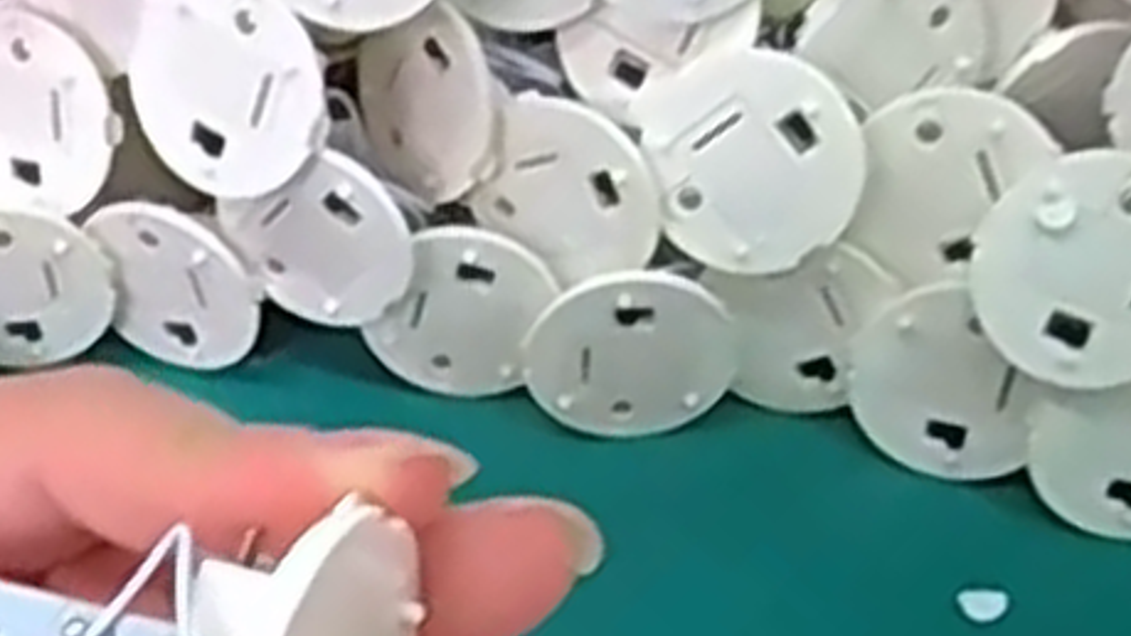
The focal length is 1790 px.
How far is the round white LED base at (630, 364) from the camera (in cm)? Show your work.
Endpoints: (522, 353), (738, 353)
Actual span ≈ 4.0 cm
Span in pixels = 738 - 522 = 216 px
Depth = focal length · actual span / span in pixels = 1790 · 4.0 / 216 = 33.1 cm
